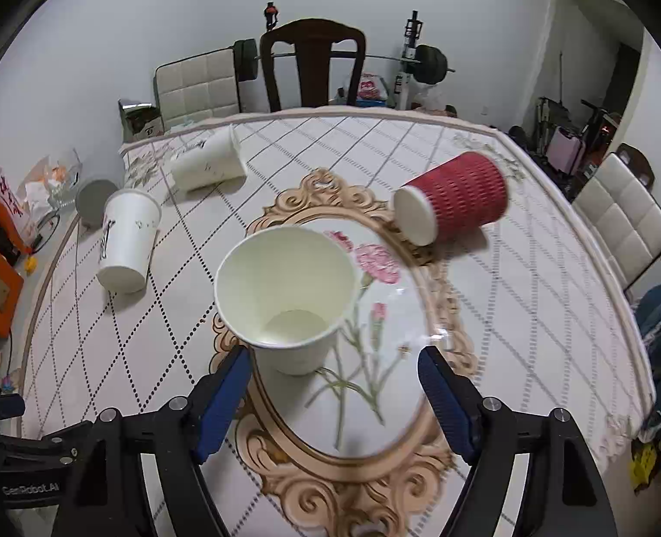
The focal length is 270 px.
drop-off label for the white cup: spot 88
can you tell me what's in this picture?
a black gripper is over a table with a flower-patterned cover and several paper cups on it, with chairs and a barbell in the background.
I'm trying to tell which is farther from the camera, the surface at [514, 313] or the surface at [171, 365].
The surface at [514, 313].
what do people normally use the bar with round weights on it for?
lifting weights for exercise
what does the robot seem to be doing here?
it looks like the gripper is reaching for a white paper cup on the table.
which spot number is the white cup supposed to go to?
spot 88
